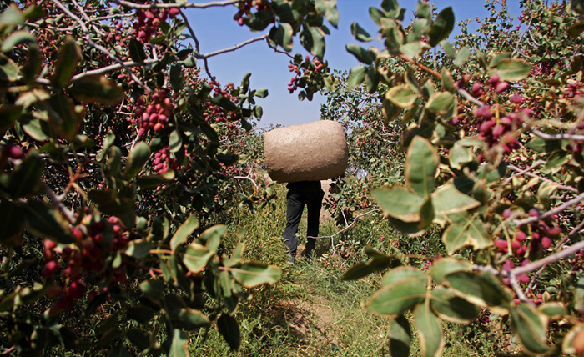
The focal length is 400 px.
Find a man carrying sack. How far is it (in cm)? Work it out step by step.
Position in the image: (305, 172)
Edge pixels: (294, 262), (312, 122)
Size in the image = √((312 - 294)² + (262 - 122)²) = 141 px
Physical size ≈ 171.2 cm
Depth = focal length · physical size / size in the image = 400 · 171.2 / 141 = 485.7 cm
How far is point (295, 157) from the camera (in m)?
4.789
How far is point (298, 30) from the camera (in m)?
1.612
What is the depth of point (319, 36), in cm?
155.8
